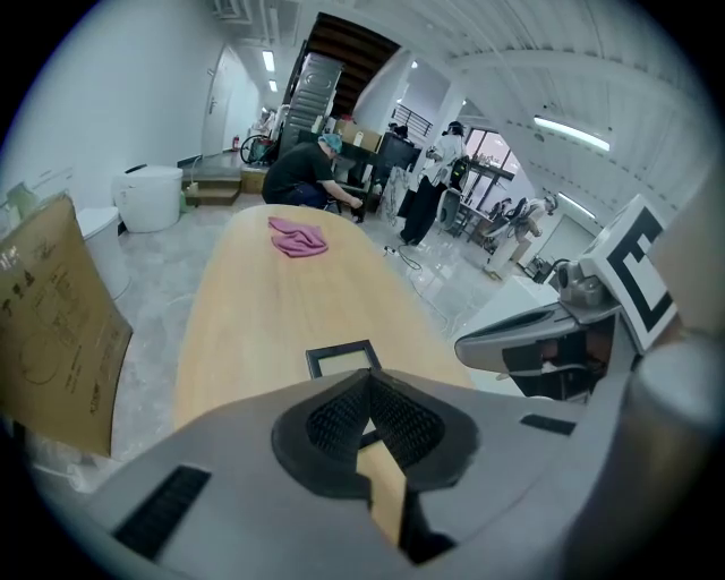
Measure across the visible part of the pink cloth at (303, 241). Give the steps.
Real size ≈ 16.1 cm
Edges: (273, 235), (328, 247)
Apparent size = √((328 − 273)² + (247 − 235)²) = 56 px
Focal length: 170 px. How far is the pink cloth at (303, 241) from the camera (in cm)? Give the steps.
Distance = focal length × real size ÷ apparent size = 170 × 16.1 ÷ 56 = 48.9 cm
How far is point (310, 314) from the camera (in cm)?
30.8
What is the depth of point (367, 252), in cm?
56.6
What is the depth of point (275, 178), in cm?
110.9
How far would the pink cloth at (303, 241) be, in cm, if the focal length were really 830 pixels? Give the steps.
Distance = focal length × real size ÷ apparent size = 830 × 16.1 ÷ 56 = 238.6 cm
